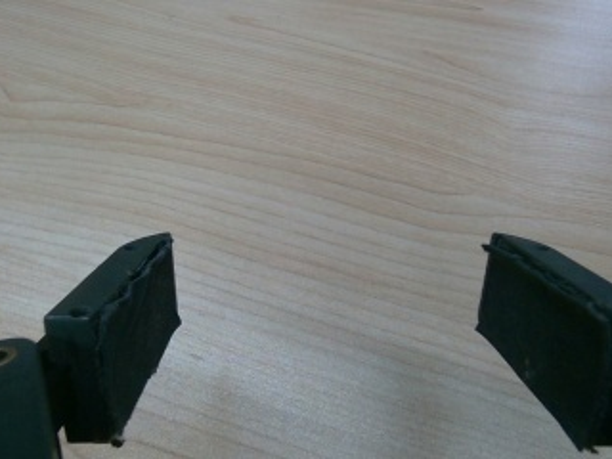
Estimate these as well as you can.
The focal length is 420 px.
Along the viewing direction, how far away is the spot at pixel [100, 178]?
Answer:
That's 17.4 cm.
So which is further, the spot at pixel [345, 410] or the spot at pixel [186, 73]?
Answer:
I'd go with the spot at pixel [186, 73].
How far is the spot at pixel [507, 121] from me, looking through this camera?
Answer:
It's 19.7 cm away.
